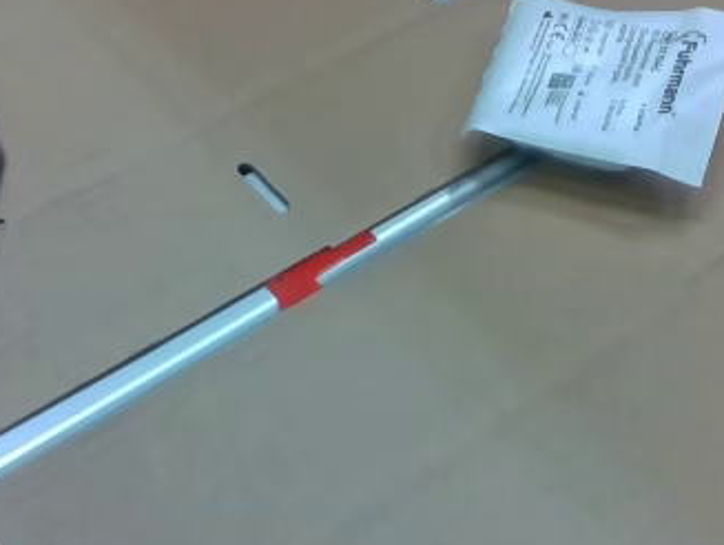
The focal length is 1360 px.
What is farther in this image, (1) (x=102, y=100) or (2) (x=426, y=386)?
(1) (x=102, y=100)

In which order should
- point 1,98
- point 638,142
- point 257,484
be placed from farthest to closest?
point 1,98 → point 638,142 → point 257,484

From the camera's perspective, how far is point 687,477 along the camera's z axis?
0.40 metres

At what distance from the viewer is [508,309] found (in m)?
0.44

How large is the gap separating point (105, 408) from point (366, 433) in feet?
0.26

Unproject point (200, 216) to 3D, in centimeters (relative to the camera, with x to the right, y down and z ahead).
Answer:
(-5.5, -1.9, 46.7)

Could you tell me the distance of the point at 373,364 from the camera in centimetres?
42.6

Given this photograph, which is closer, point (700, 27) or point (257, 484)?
point (257, 484)

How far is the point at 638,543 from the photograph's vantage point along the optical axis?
1.262 feet

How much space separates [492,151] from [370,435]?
0.414 feet

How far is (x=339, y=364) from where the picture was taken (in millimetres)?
427

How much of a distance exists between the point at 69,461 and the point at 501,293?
14.5 cm

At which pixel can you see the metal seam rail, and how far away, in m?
(368,249), 0.457 m

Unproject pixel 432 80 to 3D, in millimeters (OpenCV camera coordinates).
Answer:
(26, -71, 509)

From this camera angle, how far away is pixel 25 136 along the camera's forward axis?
1.612ft

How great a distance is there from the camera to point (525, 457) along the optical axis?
0.40 metres

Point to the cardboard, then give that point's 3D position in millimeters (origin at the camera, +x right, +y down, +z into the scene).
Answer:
(547, 526), at (53, 73, 389)

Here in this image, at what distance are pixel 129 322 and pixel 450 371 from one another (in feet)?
0.34

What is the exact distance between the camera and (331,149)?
48.6 centimetres
